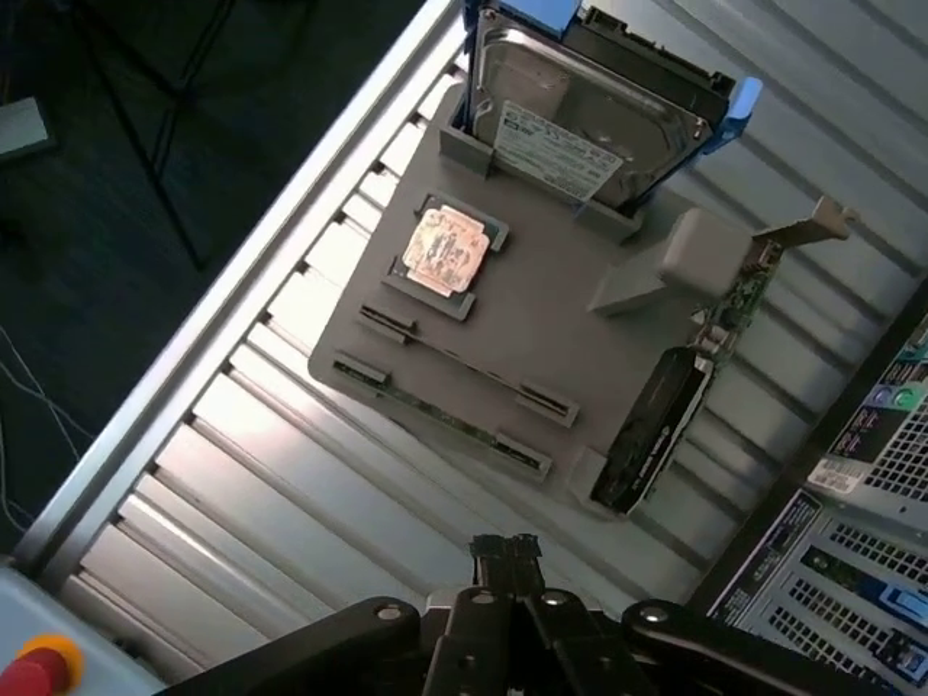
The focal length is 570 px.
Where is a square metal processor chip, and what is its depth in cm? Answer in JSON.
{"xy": [442, 257], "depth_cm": 34.3}
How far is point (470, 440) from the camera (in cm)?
35.5
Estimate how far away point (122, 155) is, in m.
1.188
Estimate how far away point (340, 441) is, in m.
0.362
